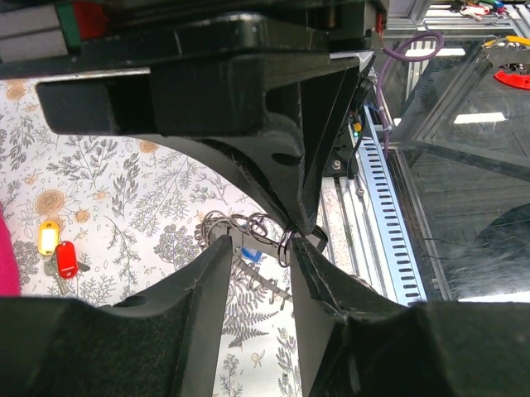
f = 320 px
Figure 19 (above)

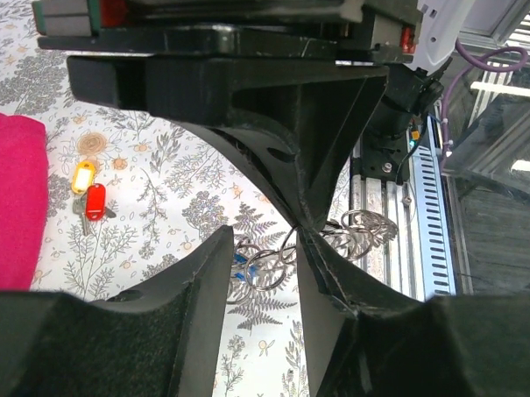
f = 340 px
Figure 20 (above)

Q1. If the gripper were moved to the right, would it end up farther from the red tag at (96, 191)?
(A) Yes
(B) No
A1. (A) Yes

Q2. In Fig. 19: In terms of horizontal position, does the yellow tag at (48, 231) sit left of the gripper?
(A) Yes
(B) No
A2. (A) Yes

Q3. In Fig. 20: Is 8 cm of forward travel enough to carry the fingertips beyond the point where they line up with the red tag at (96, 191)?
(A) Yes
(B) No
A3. (B) No

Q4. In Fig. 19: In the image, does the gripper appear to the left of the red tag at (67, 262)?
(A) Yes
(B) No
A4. (B) No

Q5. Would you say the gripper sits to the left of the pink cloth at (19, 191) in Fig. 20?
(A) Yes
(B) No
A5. (B) No

